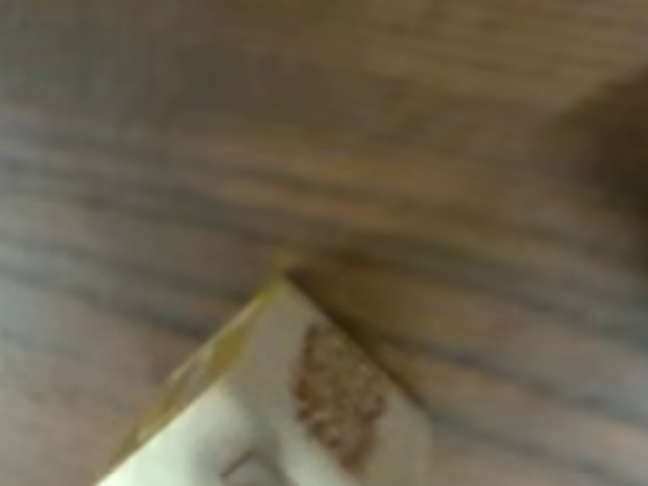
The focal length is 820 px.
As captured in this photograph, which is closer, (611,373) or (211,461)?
(211,461)

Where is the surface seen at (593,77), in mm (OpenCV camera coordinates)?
(32, -20, 106)

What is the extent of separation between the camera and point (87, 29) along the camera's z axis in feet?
0.370

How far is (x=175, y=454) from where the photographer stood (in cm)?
9.5

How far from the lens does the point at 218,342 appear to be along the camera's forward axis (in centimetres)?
11.4

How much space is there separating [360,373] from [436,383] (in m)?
0.012

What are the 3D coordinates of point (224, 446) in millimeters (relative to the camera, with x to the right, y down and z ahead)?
(-12, 24, 95)

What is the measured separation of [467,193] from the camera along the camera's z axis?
0.369 feet

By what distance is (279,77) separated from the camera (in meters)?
0.111

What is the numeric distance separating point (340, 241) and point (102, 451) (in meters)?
0.057

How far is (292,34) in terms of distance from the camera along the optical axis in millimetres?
109

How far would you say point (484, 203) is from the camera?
11.3 centimetres

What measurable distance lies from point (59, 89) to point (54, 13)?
0.011m

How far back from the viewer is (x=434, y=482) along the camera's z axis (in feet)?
0.419

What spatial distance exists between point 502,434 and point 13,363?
0.079m

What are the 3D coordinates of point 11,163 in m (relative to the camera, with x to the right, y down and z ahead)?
(-0.048, -0.012, 0.121)

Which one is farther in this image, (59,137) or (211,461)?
(59,137)

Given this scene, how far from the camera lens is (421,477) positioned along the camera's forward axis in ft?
0.369

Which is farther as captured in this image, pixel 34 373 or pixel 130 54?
pixel 34 373

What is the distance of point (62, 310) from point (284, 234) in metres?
0.040

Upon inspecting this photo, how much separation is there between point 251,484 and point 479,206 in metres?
0.047
